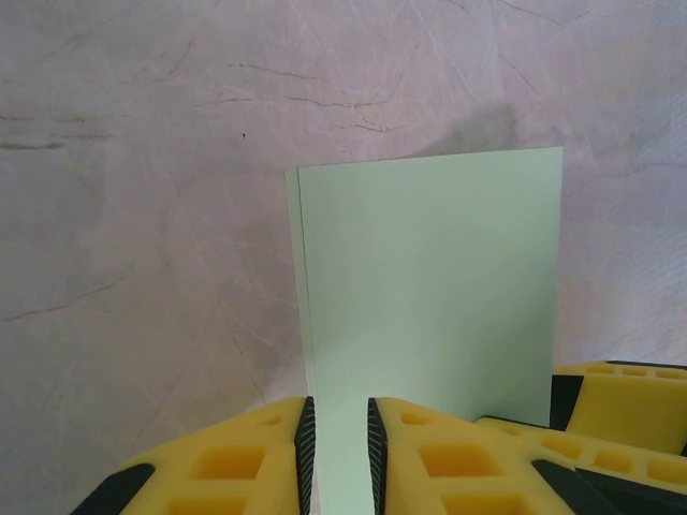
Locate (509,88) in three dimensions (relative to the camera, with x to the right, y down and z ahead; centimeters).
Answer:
(5.7, -5.6, 13.8)

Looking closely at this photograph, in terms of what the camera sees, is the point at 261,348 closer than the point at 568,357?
Yes

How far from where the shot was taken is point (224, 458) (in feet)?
0.23

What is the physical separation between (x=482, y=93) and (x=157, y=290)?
110 millimetres

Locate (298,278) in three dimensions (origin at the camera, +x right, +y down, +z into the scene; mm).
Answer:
(-9, 5, 101)

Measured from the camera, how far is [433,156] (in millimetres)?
120

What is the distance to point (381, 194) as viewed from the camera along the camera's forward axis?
111mm

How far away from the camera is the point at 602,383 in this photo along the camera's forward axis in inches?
6.38

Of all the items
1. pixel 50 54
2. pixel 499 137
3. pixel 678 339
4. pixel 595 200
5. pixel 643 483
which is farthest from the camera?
pixel 678 339

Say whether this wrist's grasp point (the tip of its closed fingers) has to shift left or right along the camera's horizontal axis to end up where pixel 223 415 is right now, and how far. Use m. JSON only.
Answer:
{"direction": "left", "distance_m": 0.026}

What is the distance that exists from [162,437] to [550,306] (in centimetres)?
13.1

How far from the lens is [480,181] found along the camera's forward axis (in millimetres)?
126

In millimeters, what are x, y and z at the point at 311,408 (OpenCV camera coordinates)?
(-6, 33, 92)

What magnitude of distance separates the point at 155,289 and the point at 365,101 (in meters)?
0.07

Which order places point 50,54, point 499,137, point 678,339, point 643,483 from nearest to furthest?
1. point 50,54
2. point 643,483
3. point 499,137
4. point 678,339

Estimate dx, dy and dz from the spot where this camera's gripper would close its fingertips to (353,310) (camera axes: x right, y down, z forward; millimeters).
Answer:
(4, -22, 19)

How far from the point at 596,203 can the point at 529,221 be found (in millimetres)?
76

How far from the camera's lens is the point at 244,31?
0.274 ft

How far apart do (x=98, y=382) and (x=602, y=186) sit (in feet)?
0.68

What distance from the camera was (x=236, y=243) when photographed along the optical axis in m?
0.09

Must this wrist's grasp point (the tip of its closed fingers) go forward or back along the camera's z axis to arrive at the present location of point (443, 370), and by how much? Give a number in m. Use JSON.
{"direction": "forward", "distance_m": 0.039}

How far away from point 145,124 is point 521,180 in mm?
110

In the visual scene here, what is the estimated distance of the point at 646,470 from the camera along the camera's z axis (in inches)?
3.98

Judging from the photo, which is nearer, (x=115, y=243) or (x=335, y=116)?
(x=115, y=243)

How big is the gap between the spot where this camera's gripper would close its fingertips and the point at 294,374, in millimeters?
17

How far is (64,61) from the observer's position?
0.220 feet
